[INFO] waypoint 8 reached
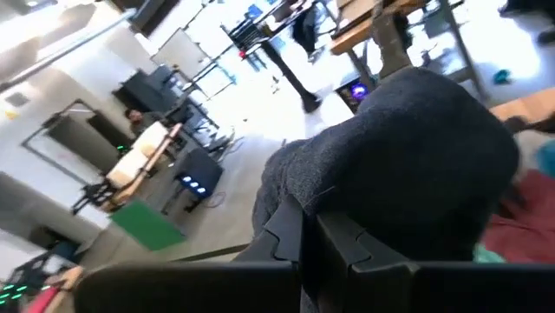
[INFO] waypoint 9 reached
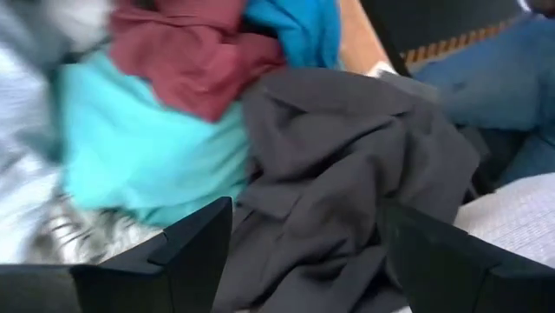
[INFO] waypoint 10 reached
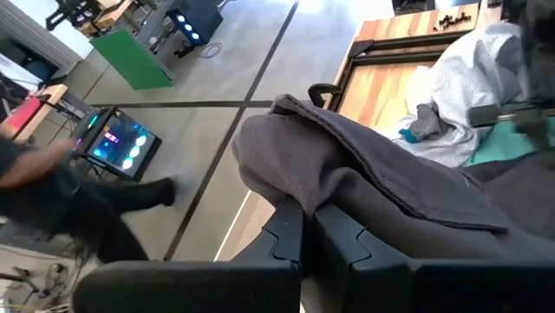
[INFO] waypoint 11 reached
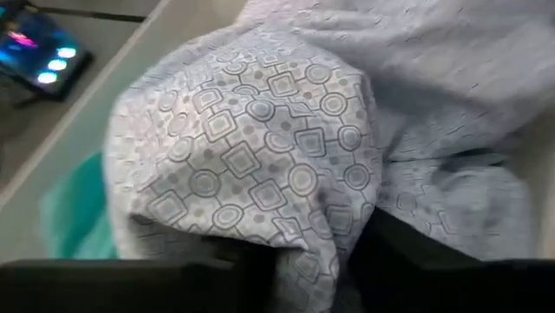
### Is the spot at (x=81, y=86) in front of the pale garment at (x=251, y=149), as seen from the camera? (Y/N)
N

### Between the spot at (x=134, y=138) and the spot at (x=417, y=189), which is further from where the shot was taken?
the spot at (x=417, y=189)

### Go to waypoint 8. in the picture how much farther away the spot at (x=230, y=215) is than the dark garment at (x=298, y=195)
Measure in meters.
2.76 m

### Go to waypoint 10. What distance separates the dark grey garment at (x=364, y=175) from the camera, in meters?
0.12 m

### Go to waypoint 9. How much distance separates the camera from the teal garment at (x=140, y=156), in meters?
0.23 m

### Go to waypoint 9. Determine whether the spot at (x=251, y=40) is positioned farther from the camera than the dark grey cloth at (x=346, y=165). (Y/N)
Y

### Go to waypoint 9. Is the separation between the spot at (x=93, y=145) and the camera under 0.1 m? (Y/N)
N

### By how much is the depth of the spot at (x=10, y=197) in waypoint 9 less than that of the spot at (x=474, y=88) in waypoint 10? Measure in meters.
0.17 m

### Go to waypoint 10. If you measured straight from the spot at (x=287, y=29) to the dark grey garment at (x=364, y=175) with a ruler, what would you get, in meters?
2.72 m

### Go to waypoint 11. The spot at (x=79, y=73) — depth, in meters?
2.09 m

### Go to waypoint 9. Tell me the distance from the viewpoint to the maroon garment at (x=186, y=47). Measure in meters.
0.22 m

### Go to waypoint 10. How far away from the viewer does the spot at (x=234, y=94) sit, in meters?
2.42 m

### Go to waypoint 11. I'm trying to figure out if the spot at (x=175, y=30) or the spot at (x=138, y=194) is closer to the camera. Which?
the spot at (x=138, y=194)

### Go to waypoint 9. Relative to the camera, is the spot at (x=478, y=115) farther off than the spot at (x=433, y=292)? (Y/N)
Y

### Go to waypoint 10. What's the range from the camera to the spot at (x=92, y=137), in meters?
2.14 m

